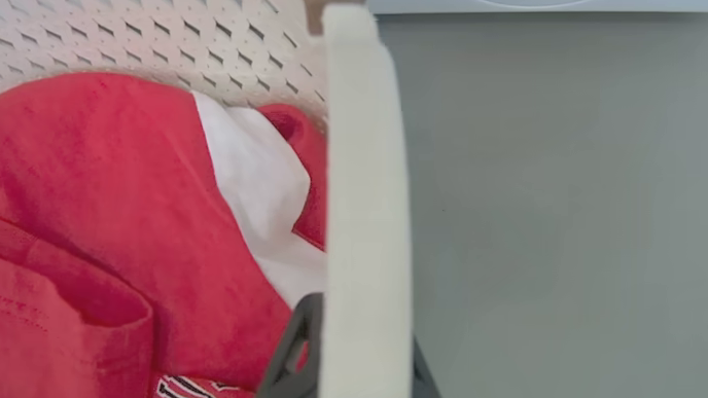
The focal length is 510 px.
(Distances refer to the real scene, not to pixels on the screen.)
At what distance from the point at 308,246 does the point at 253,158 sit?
0.036m

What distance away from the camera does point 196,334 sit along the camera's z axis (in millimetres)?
179

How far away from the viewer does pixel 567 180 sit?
0.219 meters

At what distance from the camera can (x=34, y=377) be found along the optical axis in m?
0.167

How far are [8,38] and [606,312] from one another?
25.1 cm

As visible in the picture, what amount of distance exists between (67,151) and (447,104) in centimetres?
16.0

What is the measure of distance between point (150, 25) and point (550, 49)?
16.5 cm

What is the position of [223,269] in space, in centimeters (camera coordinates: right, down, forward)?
(-4.6, 2.6, 17.9)

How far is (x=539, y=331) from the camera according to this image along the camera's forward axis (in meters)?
0.214

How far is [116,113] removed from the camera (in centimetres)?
18.5

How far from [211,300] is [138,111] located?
0.074 m

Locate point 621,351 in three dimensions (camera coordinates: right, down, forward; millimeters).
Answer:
(108, 62, 205)

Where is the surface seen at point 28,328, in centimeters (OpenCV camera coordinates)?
(-11.2, 4.5, 16.7)

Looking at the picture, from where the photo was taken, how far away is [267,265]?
0.583 feet

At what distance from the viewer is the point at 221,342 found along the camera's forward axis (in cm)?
17.8

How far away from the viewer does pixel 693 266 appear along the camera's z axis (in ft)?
0.663

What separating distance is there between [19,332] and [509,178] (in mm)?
200

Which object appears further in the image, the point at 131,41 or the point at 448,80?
the point at 448,80

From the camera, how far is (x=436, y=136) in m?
0.235
